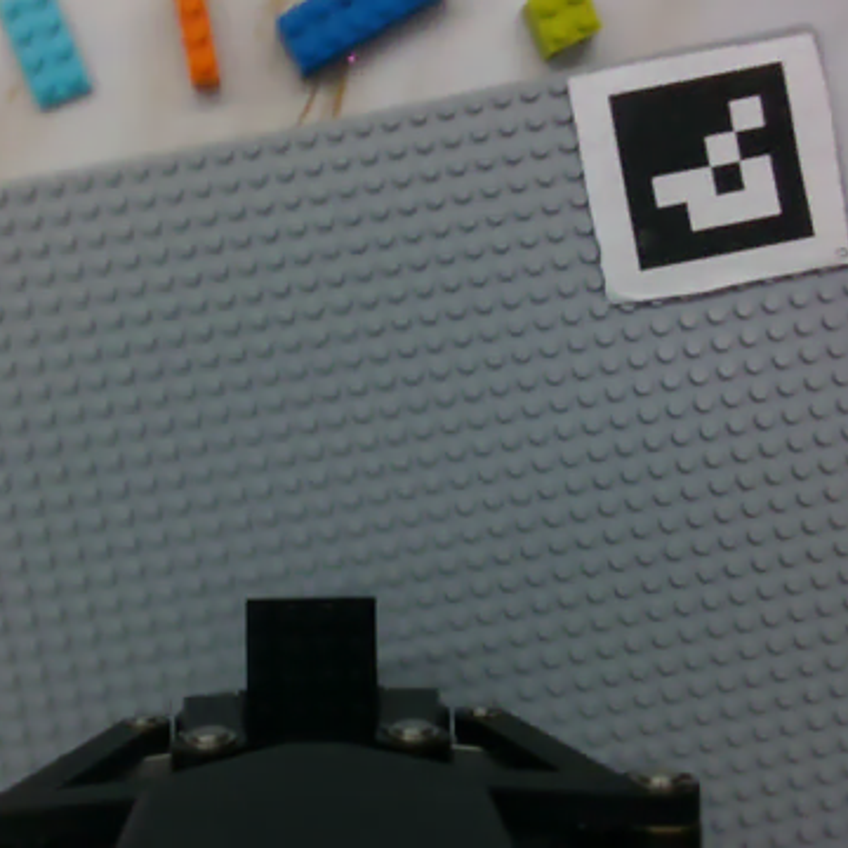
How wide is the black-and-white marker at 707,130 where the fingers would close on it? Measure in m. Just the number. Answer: 0.071
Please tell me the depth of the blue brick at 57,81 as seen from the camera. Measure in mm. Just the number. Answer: 296
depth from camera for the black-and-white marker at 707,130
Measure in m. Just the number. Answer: 0.301
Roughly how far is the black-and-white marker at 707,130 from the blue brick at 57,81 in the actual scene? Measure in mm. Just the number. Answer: 183
